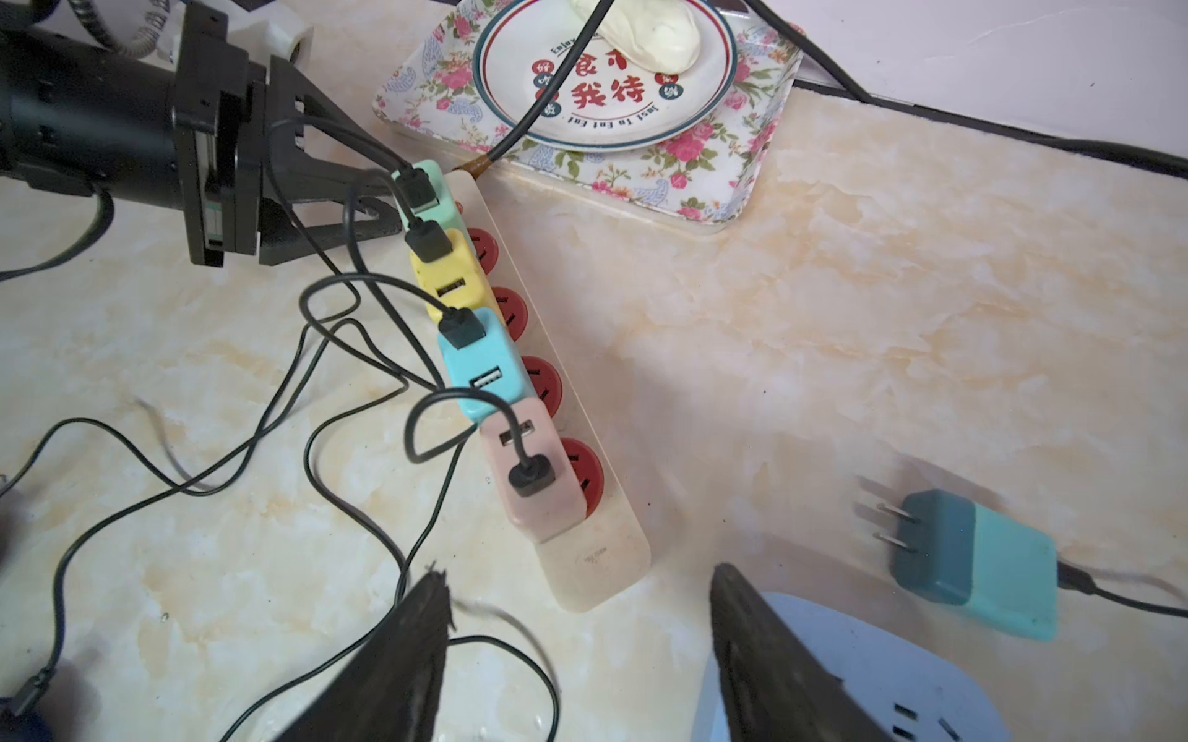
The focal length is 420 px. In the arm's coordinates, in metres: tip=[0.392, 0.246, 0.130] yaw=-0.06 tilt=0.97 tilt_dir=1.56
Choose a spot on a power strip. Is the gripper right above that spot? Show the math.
Power strip: at (598, 566)
Spot straight below the gripper: (595, 597)
Error right in the picture: about 0.001 m
Error up in the picture: about 0.011 m
Picture right, in the arm's axes = (cos(yaw), sin(yaw)) = (cos(-0.06), sin(-0.06)) = (0.998, -0.060)
Picture up, in the arm's axes = (-sin(yaw), cos(yaw)) = (0.060, 0.998)
Move = error right * picture right + error up * picture up = 0.001 * (0.998, -0.060) + 0.011 * (0.060, 0.998) = (0.002, 0.011) m
Target = tip + move = (0.392, 0.246) + (0.002, 0.011) = (0.394, 0.257) m
Length of the move = sqrt(0.002^2 + 0.011^2) = 0.011 m
Lined up (within 0.02 m)? 0.011 < 0.02, so yes
